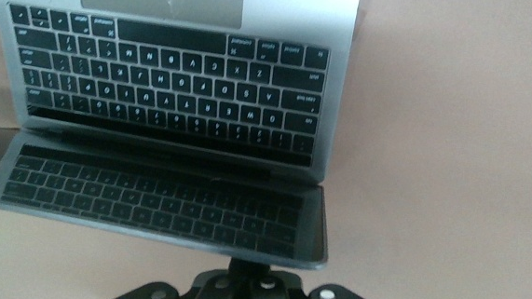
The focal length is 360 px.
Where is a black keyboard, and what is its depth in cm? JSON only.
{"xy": [61, 183], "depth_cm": 26.0}
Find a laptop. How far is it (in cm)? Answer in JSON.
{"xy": [177, 32], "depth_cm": 28.4}
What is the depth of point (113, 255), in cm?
41.0
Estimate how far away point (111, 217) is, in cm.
23.1
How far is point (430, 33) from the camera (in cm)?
26.2
